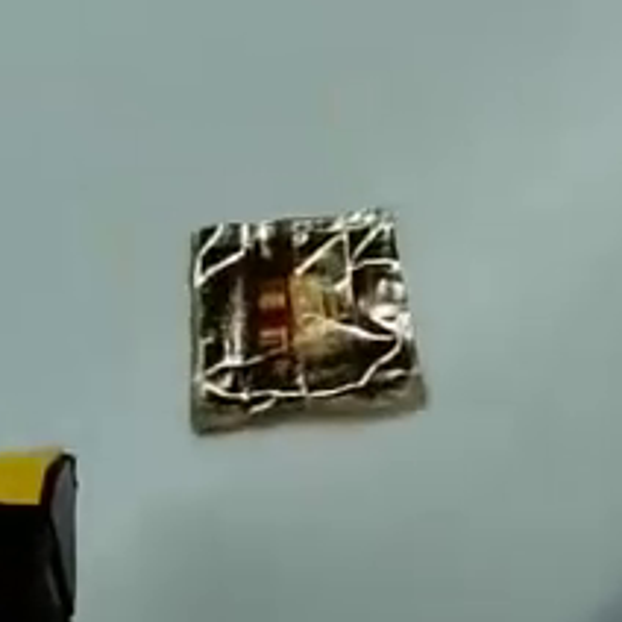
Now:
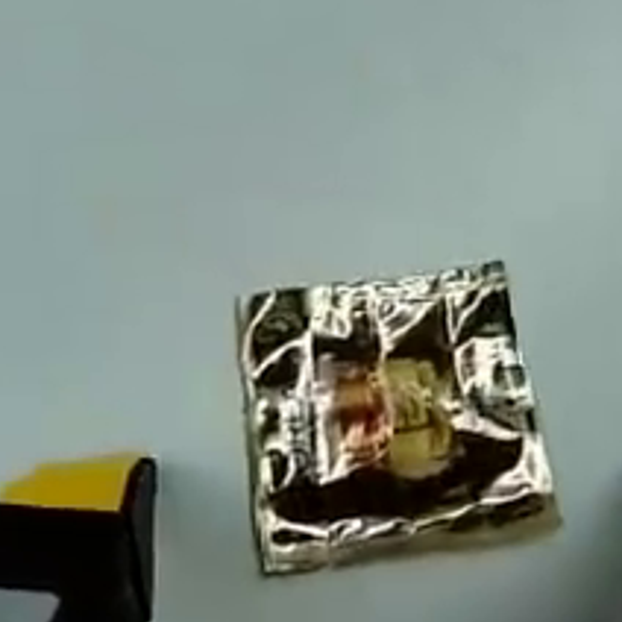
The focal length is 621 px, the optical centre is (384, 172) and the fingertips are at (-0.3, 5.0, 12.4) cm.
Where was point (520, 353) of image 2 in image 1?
[400, 273]
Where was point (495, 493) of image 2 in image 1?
[375, 375]
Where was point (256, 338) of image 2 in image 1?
[206, 256]
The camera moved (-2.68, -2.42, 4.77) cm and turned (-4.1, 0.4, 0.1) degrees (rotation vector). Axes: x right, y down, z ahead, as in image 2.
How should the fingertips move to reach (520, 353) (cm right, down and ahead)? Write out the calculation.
Match in image 1: (400, 273)
Lens distortion: small
Without the rotation = (400, 273) rotated by (4.1, -0.4, -0.1) degrees = (396, 228)
Shift in y = 228 - 353 = -125 px
Pixels from centre = 228 - 172 = 56 px
Depth = (focal length * move down - pixels from centre * move ahead) / shift = (621 * (-2.42) - 56 * 4.77) / (-125) = (-1502.82 - 267.12) / (-125) = -1769.94 / (-125) = 14.2 cm
Right of the camera: about 3.3 cm
Down from the camera: about 4.3 cm
From the fingertips = (right, down, depth) - fingertips = (3.3, 4.3, 14.2) - (-0.3, 5.0, 12.4) = (3.6, -0.7, 1.8) cm
Would closing now pinch that exact spot? no
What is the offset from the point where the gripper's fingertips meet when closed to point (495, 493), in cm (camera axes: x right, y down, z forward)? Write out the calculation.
Match in image 1: (375, 375)
Lens distortion: too large to triangulate
Depth by eye: about 11.7 cm
Right of the camera: about 2.3 cm
Down from the camera: about 6.8 cm
From the fingertips = (right, down, depth) - fingertips = (2.3, 6.8, 11.7) - (-0.3, 5.0, 12.4) = (2.6, 1.8, -0.7) cm
Would closing now pinch that exact spot? maybe
